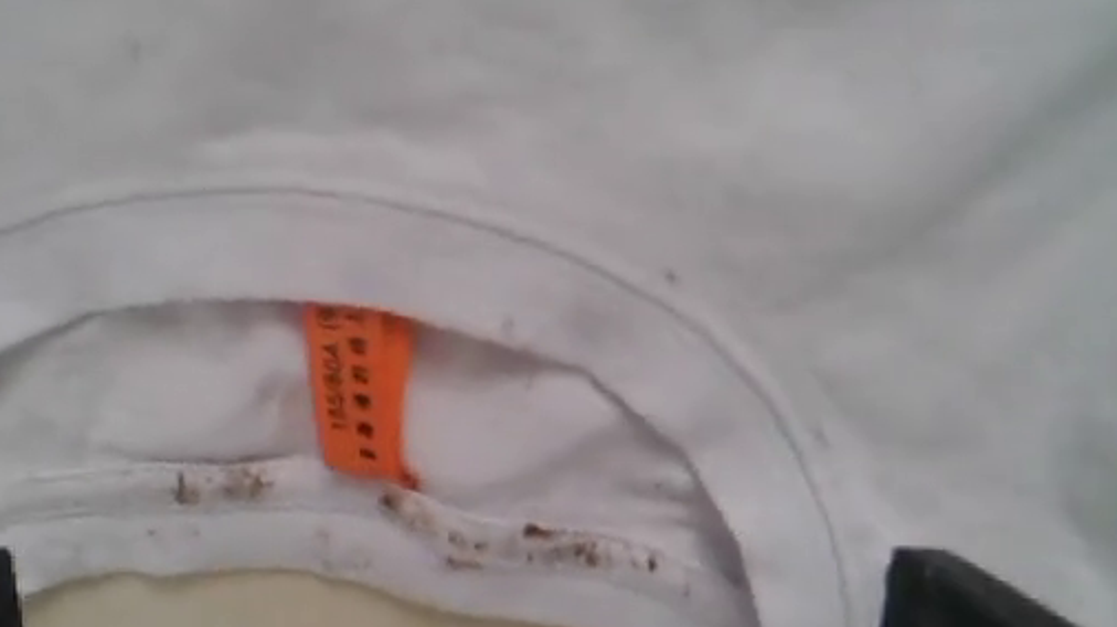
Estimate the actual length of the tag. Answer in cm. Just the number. 3.0
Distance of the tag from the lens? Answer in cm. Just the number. 18.6
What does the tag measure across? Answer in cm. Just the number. 1.6
